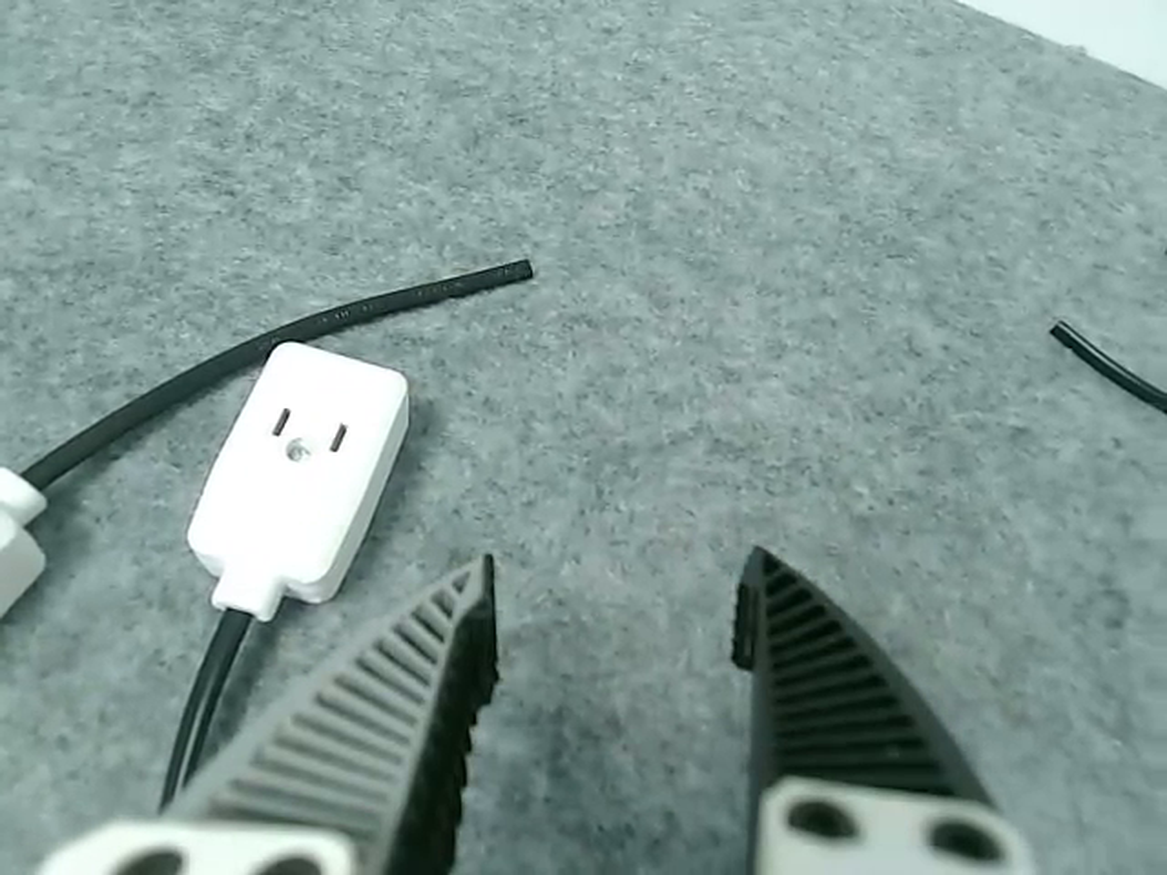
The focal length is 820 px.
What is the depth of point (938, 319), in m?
0.239
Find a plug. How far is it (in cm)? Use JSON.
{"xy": [305, 460], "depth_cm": 16.2}
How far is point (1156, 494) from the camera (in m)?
0.220
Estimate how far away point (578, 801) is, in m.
0.156
